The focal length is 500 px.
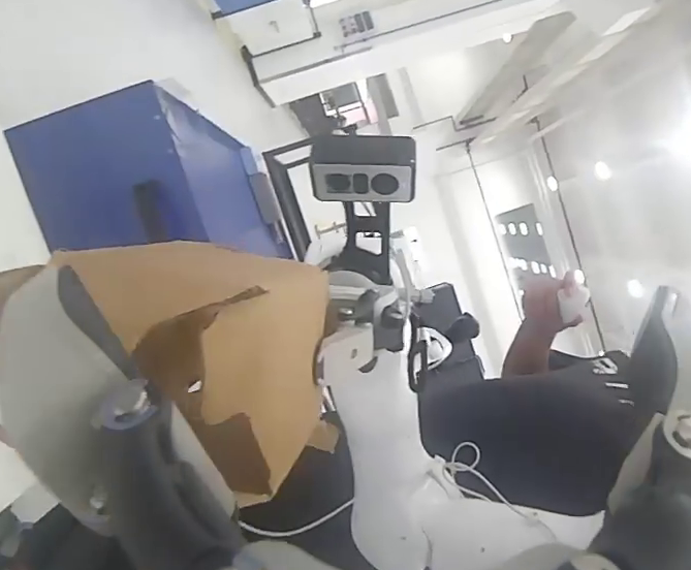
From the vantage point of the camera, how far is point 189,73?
3991 mm

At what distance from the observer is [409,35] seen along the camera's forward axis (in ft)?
19.020

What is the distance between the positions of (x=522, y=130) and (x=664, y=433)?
859.2 cm

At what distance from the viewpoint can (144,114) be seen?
0.693 meters

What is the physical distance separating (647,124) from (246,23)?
4998 millimetres

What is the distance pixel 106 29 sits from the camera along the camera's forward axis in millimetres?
2758

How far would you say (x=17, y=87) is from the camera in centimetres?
186.6

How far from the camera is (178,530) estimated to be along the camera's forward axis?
0.221 ft

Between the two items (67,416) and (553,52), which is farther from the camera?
(553,52)

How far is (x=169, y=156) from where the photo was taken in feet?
2.291

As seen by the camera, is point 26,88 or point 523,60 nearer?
point 26,88

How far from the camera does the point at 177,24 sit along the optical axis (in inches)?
159.99

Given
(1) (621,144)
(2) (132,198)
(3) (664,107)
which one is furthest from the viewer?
(1) (621,144)

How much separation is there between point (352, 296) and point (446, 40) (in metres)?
6.590

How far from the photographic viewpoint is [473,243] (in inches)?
296.94

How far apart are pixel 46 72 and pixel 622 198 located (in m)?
6.572

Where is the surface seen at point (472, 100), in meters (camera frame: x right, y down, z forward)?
(1.961, -2.875, 7.409)

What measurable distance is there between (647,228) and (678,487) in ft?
23.520

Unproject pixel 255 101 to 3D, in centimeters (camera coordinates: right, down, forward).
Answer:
(-108.1, -221.3, 606.5)

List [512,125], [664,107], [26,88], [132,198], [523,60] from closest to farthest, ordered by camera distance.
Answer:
[132,198]
[26,88]
[664,107]
[523,60]
[512,125]

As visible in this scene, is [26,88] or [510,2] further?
[510,2]

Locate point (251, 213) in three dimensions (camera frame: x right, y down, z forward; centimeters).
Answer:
(-20.4, -15.9, 112.0)

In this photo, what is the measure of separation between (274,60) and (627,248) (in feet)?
17.550
